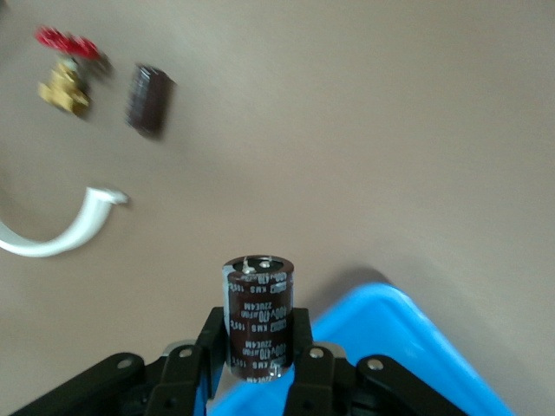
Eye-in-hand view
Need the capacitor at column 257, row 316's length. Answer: close to 51 millimetres
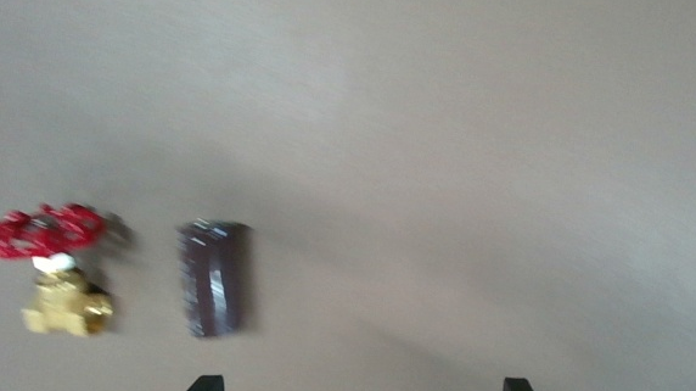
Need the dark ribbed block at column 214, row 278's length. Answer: close to 63 millimetres
